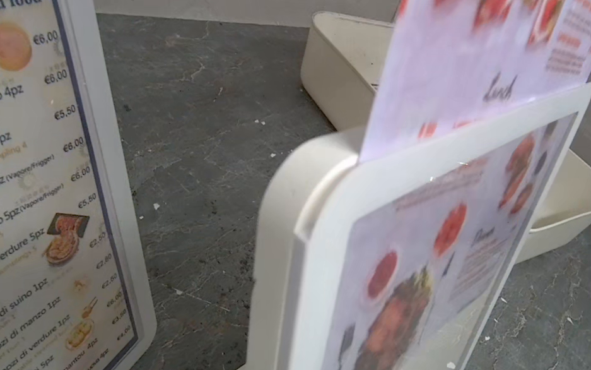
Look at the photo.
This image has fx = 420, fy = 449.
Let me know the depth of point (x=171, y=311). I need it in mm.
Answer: 276 mm
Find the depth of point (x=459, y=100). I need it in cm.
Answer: 8.8 cm
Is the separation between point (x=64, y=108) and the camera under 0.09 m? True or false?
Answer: false
